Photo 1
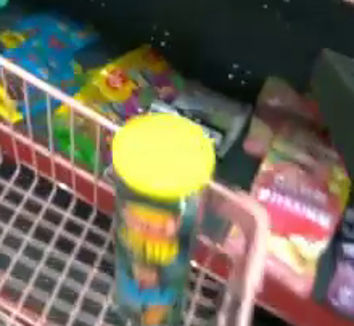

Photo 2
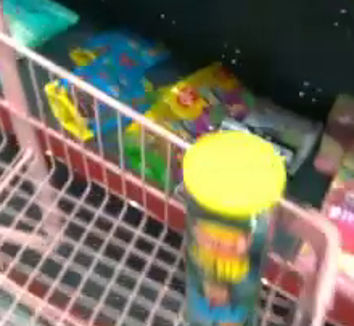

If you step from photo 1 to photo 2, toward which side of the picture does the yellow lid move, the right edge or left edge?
right edge
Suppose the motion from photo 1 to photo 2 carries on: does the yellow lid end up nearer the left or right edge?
right
